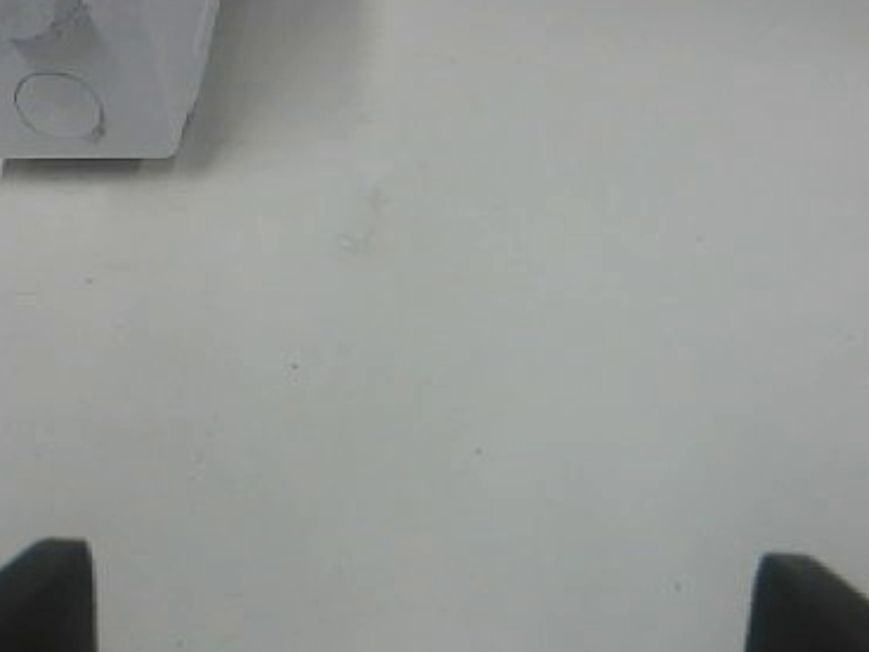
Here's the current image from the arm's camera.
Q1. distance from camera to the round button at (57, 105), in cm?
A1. 49.3 cm or so.

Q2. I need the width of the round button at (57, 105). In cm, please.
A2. It measures about 3.4 cm.

